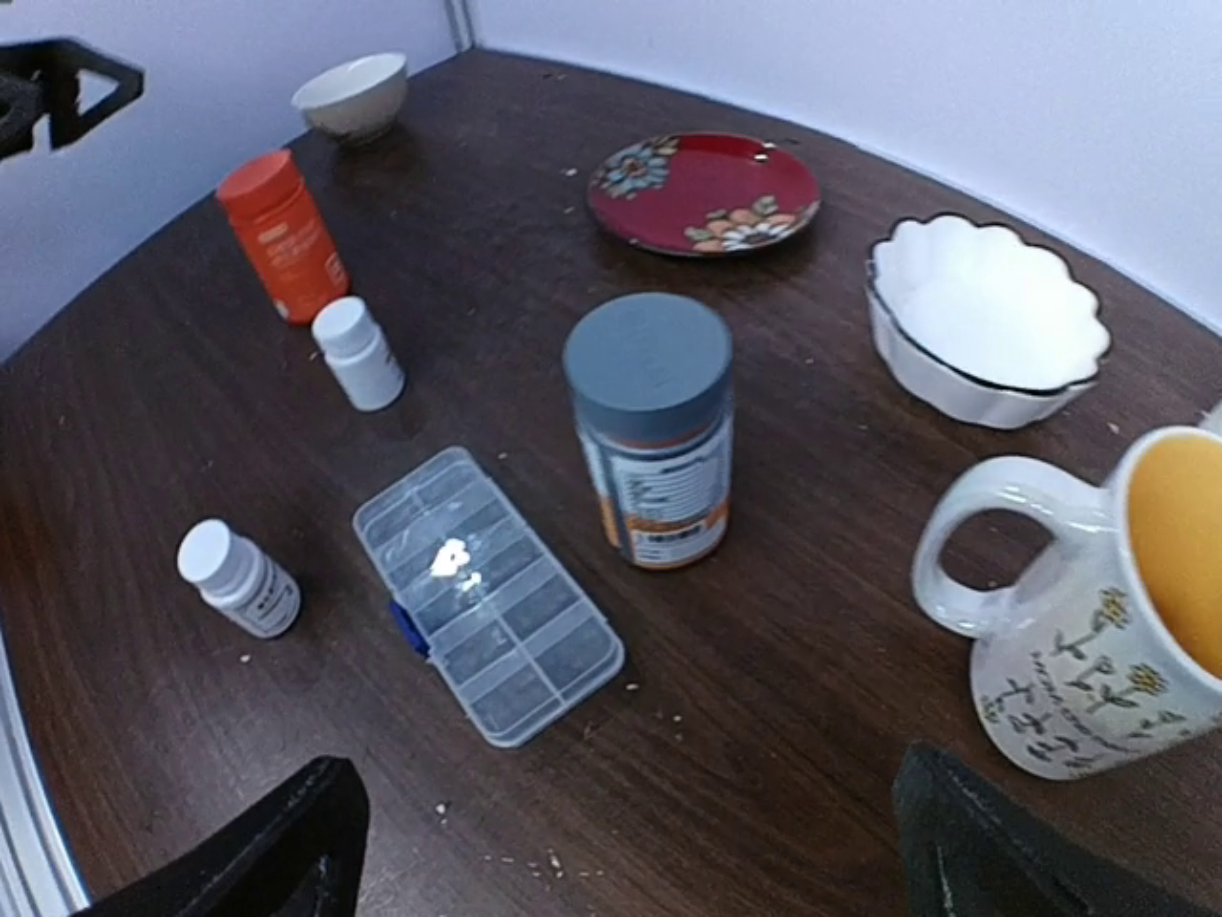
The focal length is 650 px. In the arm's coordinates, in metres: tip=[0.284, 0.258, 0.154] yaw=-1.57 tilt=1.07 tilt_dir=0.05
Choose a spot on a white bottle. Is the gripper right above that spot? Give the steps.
White bottle: at (239, 581)
Where the gripper would land: (663, 846)
Error right in the image ≈ -0.170 m
Error up in the image ≈ 0.089 m
Image right, in the arm's axes = (cos(yaw), sin(yaw)) = (cos(-1.57), sin(-1.57)) = (0.001, -1.000)
Image up, in the arm's axes = (-sin(yaw), cos(yaw)) = (1.000, 0.001)
Move = error right × image right + error up × image up = -0.170 × (0.001, -1.000) + 0.089 × (1.000, 0.001) = (0.089, 0.170) m
Goal = tip + move = (0.284, 0.258) + (0.089, 0.170) = (0.373, 0.428) m
Length of the move = √(0.089² + 0.170²) = 0.192 m
Lined up (within 0.02 m)? 0.192 ≥ 0.02, so no
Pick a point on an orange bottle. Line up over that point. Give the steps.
Orange bottle: at (264, 199)
Where the gripper would land: (663, 846)
Error right in the image ≈ -0.211 m
Error up in the image ≈ 0.298 m
Image right, in the arm's axes = (cos(yaw), sin(yaw)) = (cos(-1.57), sin(-1.57)) = (0.001, -1.000)
Image up, in the arm's axes = (-sin(yaw), cos(yaw)) = (1.000, 0.001)
Move = error right × image right + error up × image up = -0.211 × (0.001, -1.000) + 0.298 × (1.000, 0.001) = (0.298, 0.211) m
Goal = tip + move = (0.284, 0.258) + (0.298, 0.211) = (0.582, 0.469) m
Length of the move = √(0.298² + 0.211²) = 0.365 m
Lined up before the move (within 0.02 m)? 0.365 ≥ 0.02, so no
